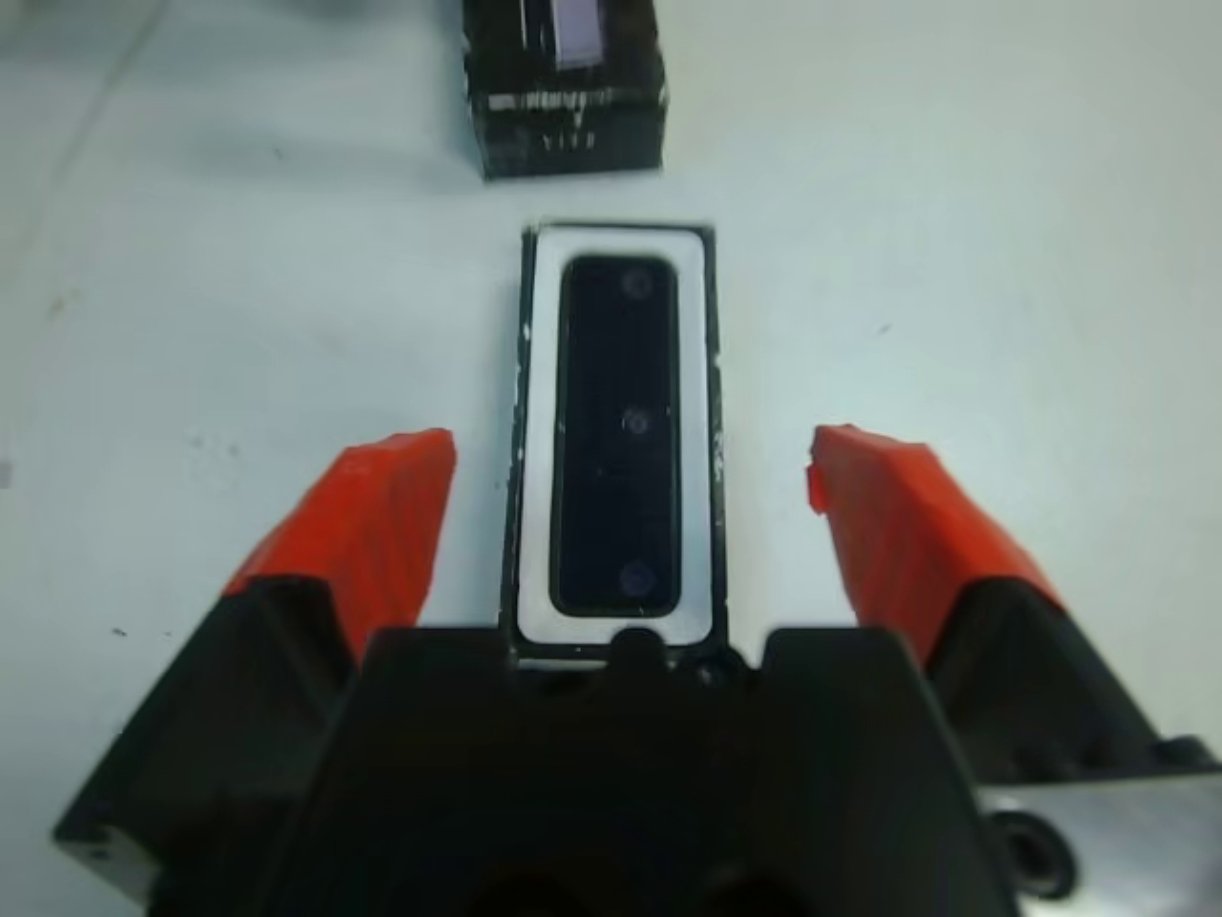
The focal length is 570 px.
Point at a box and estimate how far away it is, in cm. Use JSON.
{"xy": [566, 75], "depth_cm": 15.6}
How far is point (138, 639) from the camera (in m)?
0.14
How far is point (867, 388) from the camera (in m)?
0.16
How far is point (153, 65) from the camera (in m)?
0.18
